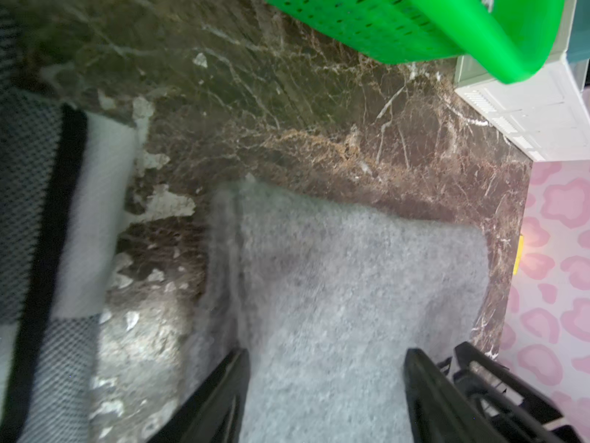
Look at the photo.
Horizontally, the green basket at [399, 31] is offset from the gripper to the right.
The fingertips would draw level with the green basket after a forward move of 4.1 in.
In the camera picture, the jaws need to travel toward the green basket by going up.
